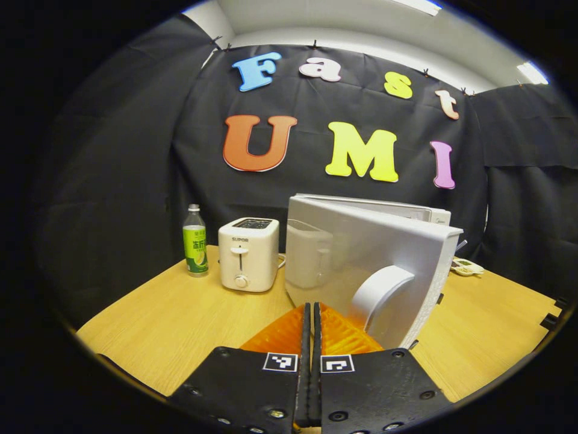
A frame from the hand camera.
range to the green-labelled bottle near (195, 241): 16 inches
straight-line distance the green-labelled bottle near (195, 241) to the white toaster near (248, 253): 6 inches
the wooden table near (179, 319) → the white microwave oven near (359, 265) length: 13 inches
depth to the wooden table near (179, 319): 10 inches
